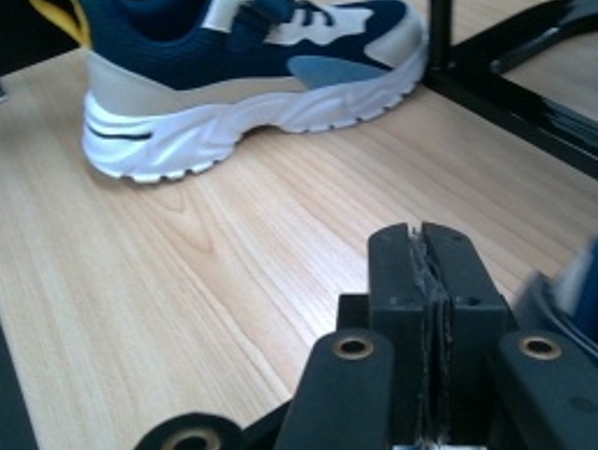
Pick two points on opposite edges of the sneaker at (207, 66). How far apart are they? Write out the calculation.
Physical size ≈ 19.9 cm
Opposite edges: (89, 80), (425, 41)
Apparent size = √((425 − 89)² + (80 − 41)²) = 338 px
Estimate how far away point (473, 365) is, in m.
0.077
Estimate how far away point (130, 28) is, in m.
0.257
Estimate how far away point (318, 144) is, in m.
0.313
